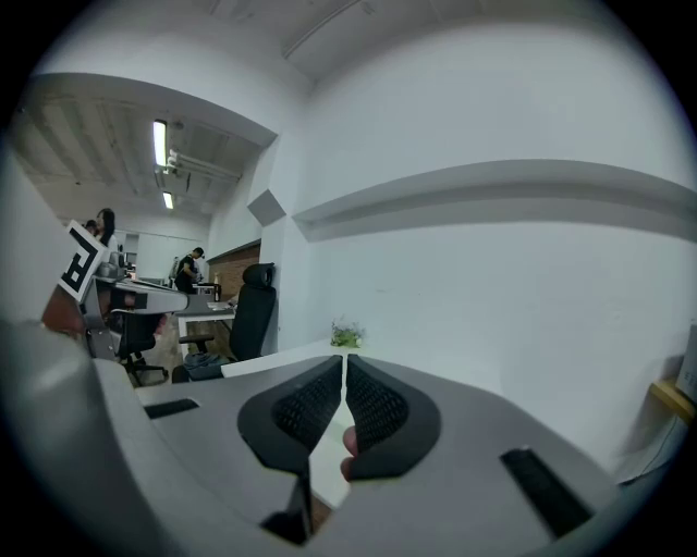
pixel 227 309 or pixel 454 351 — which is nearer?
pixel 454 351

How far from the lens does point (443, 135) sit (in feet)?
1.436

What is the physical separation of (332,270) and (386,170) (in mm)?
594

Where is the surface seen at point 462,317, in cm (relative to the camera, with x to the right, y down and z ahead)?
(41.6, 15.5, 53.8)

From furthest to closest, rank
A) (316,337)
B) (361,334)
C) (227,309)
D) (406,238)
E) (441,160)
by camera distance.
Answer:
(227,309)
(316,337)
(361,334)
(406,238)
(441,160)

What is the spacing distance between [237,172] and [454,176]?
357.9 centimetres

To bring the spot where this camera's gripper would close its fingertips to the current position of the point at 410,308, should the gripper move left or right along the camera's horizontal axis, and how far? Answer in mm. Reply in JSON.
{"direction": "right", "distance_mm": 257}

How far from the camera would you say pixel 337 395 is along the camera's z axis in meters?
0.097

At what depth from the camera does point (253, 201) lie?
40.26 inches

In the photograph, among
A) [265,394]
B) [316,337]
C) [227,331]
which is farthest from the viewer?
[227,331]

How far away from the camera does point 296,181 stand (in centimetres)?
100.4

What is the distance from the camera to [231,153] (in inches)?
85.28

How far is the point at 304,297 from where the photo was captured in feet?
3.586

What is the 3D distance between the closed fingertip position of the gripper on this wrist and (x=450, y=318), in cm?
60.9

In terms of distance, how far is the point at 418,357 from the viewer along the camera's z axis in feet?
2.039

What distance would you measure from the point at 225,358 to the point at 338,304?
2.849 ft

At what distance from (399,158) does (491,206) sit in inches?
15.83

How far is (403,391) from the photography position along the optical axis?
68 millimetres

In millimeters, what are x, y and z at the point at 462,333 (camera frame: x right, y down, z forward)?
(417, 217, 529)

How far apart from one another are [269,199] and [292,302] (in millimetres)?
692

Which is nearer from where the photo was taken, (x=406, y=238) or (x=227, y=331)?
(x=406, y=238)

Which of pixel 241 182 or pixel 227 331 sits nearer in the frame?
pixel 241 182

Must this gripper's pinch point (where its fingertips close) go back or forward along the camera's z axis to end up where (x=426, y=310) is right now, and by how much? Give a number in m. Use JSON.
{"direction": "forward", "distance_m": 0.518}

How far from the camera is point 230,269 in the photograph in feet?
8.390

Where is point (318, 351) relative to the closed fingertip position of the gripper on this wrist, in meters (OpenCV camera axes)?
(-0.135, 0.284, 0.575)

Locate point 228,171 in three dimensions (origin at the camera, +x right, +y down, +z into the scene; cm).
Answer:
(-224.5, -191.5, 230.0)

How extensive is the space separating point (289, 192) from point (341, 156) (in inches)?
17.09
